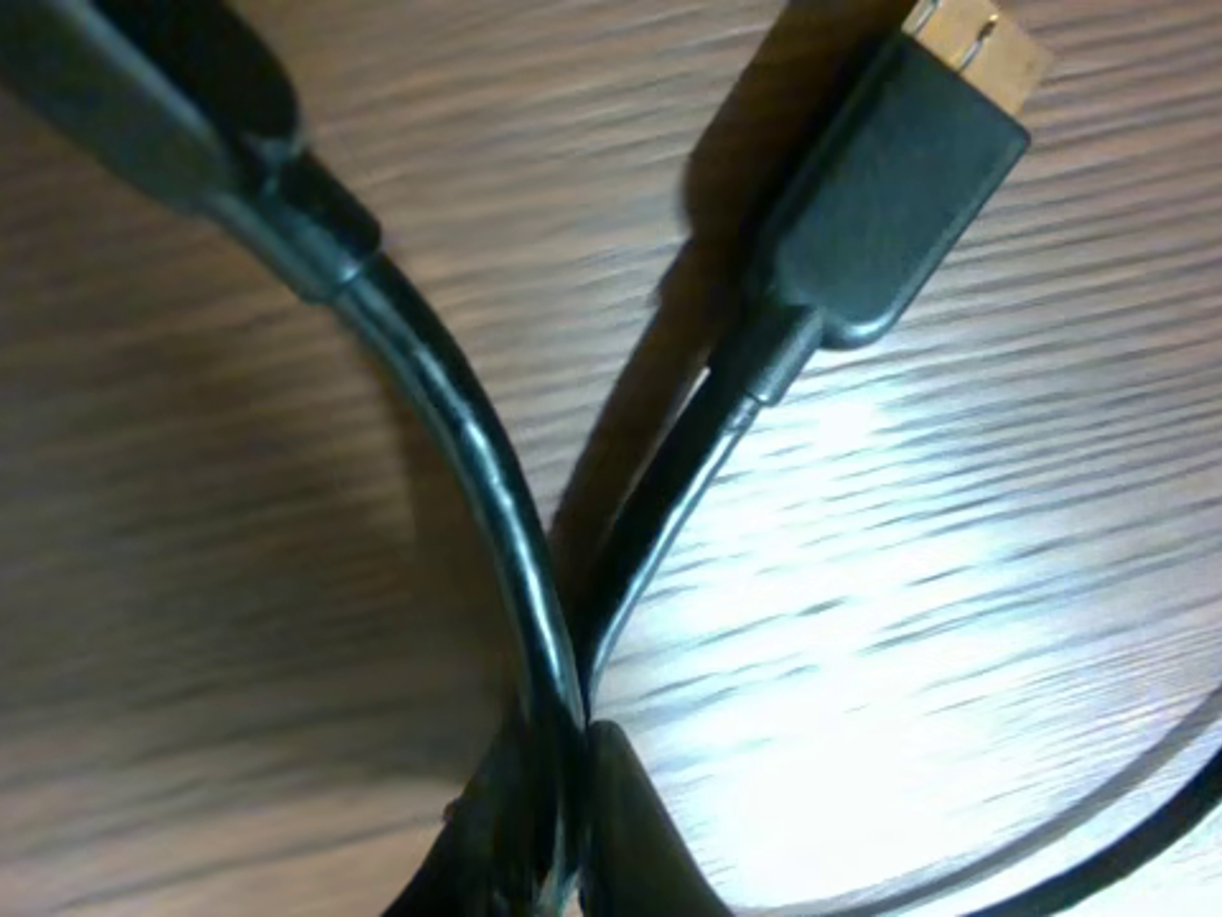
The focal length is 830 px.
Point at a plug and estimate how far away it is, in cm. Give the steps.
Position in the image: (917, 149)
Endpoints: (826, 117), (966, 223)
Apparent span = √((966 − 826)² + (223 − 117)²) = 176 px
Actual span ≈ 1.5 cm
Distance from the camera = focal length × actual span / apparent span = 830 × 1.5 / 176 = 7.1 cm
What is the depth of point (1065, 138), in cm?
7.6
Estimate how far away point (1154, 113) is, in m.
0.077
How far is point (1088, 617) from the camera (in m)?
0.110
